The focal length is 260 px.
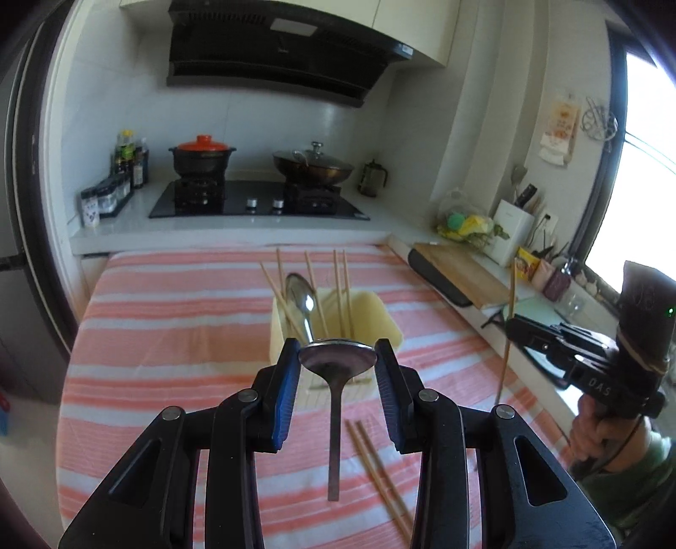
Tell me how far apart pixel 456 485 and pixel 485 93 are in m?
1.272

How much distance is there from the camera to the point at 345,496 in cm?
24.3

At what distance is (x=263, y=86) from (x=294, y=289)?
37.58 inches

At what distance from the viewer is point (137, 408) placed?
0.254 metres

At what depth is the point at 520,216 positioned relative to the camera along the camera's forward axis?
803 mm

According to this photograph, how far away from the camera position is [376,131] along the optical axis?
4.008 feet

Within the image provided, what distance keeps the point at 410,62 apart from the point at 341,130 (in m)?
0.503

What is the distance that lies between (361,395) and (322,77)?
113.5cm

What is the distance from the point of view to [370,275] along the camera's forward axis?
27.90 inches

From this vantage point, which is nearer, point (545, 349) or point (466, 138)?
point (545, 349)

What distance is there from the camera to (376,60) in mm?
801

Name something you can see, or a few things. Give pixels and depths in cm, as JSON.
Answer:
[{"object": "shiny steel spoon", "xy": [336, 363], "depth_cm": 11.9}, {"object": "striped cloth", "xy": [169, 321], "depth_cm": 40.5}]

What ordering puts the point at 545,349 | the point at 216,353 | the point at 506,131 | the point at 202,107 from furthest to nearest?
1. the point at 202,107
2. the point at 506,131
3. the point at 216,353
4. the point at 545,349

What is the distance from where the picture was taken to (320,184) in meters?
0.910

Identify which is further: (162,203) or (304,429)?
(162,203)

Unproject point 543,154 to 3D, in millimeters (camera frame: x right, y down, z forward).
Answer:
(888, -535, 756)

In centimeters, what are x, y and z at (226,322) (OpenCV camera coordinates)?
(-20.0, 7.9, 44.6)

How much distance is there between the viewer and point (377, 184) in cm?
125.1
